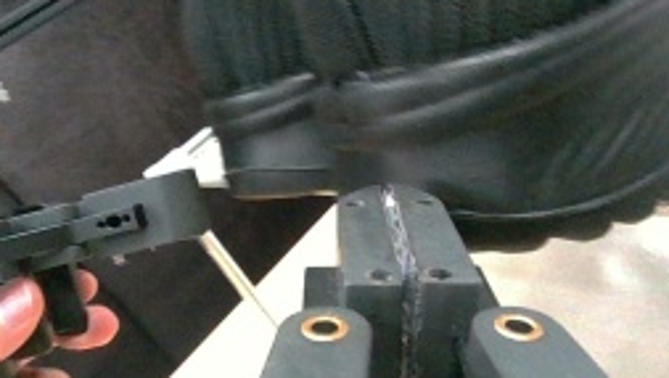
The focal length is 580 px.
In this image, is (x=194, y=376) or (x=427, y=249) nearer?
(x=427, y=249)

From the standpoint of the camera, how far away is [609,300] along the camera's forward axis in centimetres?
35.1

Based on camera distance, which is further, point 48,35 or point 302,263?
point 48,35

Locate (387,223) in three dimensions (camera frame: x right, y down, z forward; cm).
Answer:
(0.9, 0.6, 10.2)

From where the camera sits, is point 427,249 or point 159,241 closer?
point 427,249

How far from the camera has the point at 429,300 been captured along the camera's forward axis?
78 millimetres

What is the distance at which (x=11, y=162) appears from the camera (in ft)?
3.873

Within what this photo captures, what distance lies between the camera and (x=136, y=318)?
124.5 cm

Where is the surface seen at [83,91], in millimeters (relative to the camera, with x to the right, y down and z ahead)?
(-539, -210, 1235)

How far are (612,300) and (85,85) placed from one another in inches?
45.98

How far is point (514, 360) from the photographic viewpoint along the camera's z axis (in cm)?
6.3

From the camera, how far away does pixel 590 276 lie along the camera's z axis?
1.229ft

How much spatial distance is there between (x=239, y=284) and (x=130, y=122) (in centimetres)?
97.5

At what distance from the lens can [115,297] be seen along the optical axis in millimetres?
1213

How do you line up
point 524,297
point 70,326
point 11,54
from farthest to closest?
point 11,54 → point 524,297 → point 70,326

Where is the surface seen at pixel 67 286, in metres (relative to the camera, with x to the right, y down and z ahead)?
(-0.110, 0.040, 0.235)

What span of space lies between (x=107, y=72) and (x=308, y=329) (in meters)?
1.315

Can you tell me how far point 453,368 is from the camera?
8.1 cm

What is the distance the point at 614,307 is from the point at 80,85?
1.175 meters

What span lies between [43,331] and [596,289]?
1.028 ft

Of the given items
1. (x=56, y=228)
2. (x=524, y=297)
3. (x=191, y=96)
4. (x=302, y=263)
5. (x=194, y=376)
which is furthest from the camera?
(x=191, y=96)

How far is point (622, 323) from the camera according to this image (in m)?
0.333
